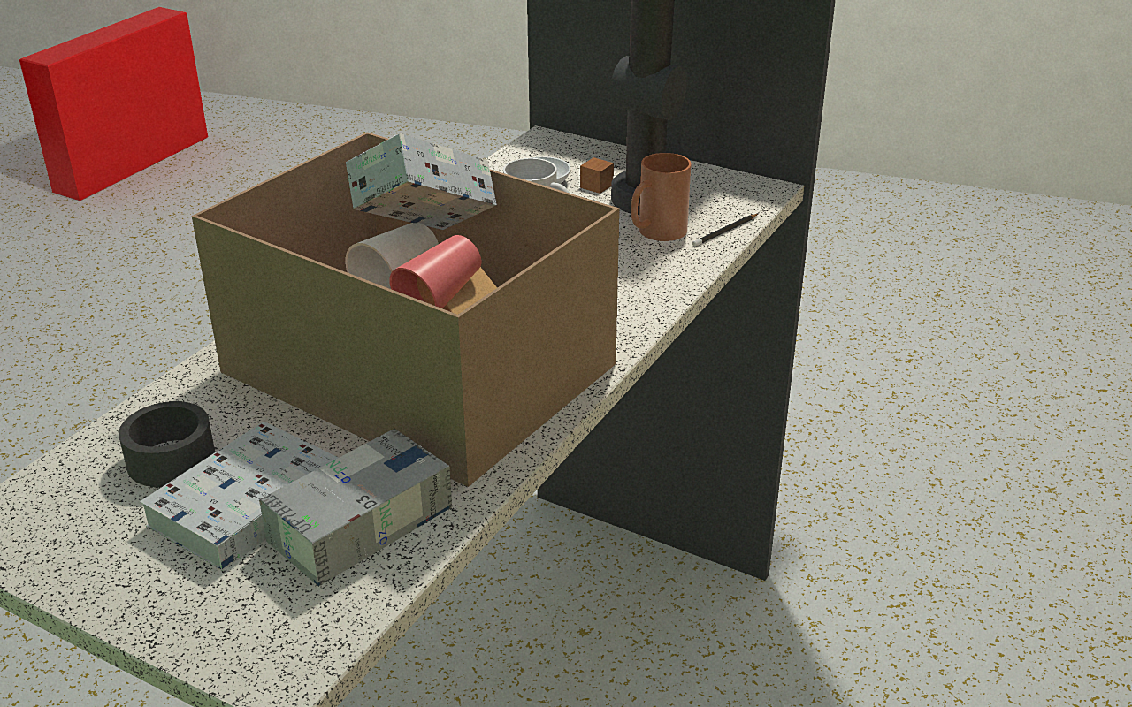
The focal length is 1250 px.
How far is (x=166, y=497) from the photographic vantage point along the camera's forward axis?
131.4cm

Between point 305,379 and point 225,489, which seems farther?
point 305,379

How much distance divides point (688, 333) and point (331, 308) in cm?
103.2

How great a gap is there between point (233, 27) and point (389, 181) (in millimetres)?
3433

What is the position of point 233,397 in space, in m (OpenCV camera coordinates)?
(-0.408, 0.054, 1.528)

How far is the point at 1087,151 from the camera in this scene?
3.848 meters

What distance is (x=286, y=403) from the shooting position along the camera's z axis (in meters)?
1.517

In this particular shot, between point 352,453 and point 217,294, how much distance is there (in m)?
0.306

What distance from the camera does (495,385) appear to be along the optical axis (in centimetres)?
136.2

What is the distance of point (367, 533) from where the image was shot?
127.0 cm

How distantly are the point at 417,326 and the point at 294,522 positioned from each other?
0.237 m

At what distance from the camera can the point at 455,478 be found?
1.389 m

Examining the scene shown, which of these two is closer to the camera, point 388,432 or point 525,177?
point 388,432

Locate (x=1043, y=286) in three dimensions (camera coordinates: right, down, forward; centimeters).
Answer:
(132.9, -18.6, 347.3)

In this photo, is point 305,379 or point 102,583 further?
point 305,379

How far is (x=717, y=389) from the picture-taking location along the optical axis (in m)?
2.319

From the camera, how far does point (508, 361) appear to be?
4.494 ft
